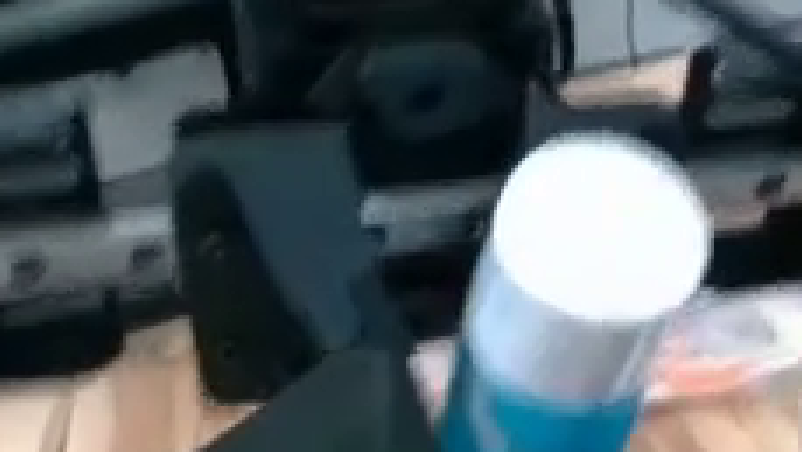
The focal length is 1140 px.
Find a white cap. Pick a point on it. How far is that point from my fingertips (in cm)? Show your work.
Where the fingertips would meet: pixel (599, 393), depth ≈ 10.9 cm
White cap: pixel (604, 233), depth ≈ 12.0 cm
Forward = object depth - fingertip depth = 12.0 - 10.9 = 1.1 cm
Right of the fingertips ≈ 0.2 cm
Down from the fingertips ≈ -1.5 cm
Total distance = √(forward² + right² + down²) = √(1.1² + 0.2² + (-1.5)²) = 1.9 cm
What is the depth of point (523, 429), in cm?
13.2
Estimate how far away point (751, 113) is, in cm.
21.5
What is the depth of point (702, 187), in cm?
21.1
